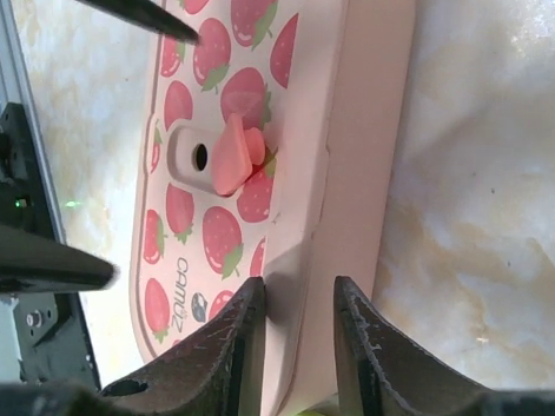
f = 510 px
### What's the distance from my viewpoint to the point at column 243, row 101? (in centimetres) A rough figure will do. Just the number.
16

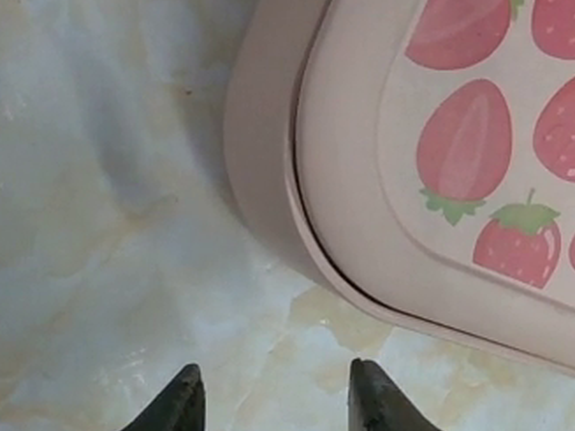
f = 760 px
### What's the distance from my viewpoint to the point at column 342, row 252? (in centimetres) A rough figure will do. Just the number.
13

